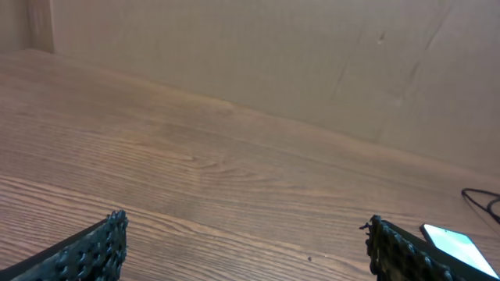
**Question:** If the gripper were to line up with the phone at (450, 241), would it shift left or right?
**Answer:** right

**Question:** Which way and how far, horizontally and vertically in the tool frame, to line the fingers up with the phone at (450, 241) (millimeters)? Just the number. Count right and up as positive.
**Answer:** [288, -217]

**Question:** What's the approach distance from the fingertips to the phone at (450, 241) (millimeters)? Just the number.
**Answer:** 191

